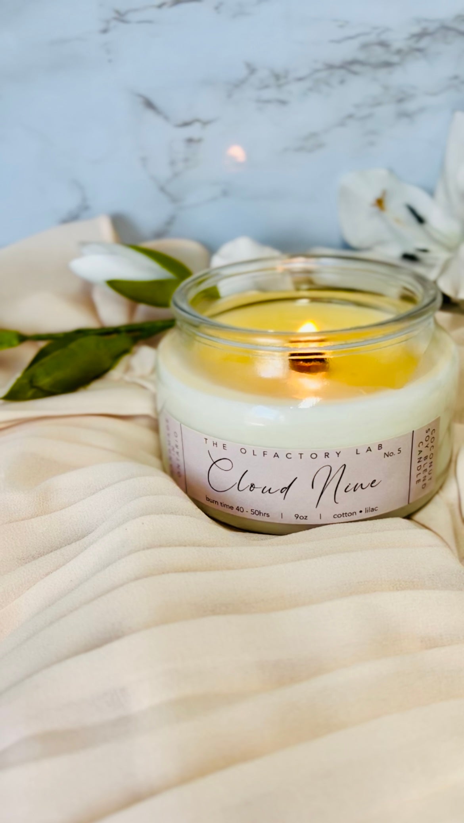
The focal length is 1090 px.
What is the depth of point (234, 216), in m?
0.479
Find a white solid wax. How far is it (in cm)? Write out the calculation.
Position in the image: (312, 410)
Edge pixels: (161, 406), (452, 403)
Apparent size = sqrt((452 - 161)^2 + (406 - 403)^2) = 291 px
Physical size ≈ 9.4 cm
Distance from the camera = focal length * physical size / apparent size = 1090 * 9.4 / 291 = 35.2 cm
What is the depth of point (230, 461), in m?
0.360
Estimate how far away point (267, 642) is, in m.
0.303
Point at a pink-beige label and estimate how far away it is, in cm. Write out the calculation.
Position in the image: (300, 475)
Edge pixels: (169, 471), (434, 478)
Apparent size = sqrt((434 - 169)^2 + (478 - 471)^2) = 265 px
Physical size ≈ 8.7 cm
Distance from the camera = focal length * physical size / apparent size = 1090 * 8.7 / 265 = 35.8 cm
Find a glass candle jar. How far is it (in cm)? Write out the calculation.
Position in the image: (306, 391)
Edge pixels: (160, 401), (454, 381)
Apparent size = sqrt((454 - 160)^2 + (401 - 381)^2) = 295 px
Physical size ≈ 9.8 cm
Distance from the camera = focal length * physical size / apparent size = 1090 * 9.8 / 295 = 36.2 cm
